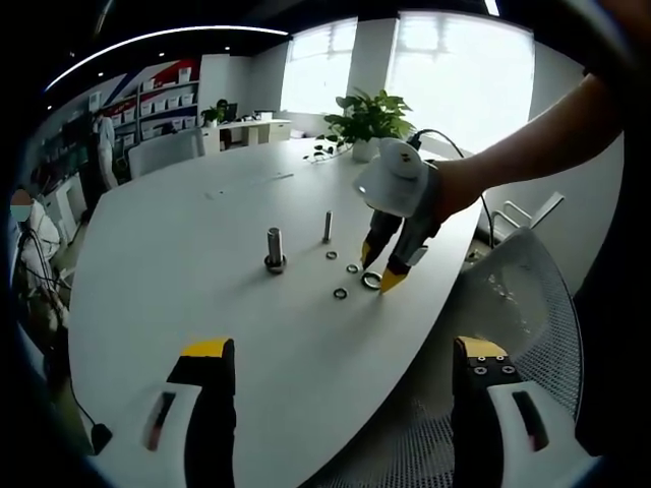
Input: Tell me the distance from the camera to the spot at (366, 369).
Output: 0.207 m
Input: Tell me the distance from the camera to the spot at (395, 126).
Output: 0.803 m
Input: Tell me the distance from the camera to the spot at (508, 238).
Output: 0.281 m
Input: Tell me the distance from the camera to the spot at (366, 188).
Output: 0.207 m
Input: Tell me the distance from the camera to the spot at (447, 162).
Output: 0.216 m
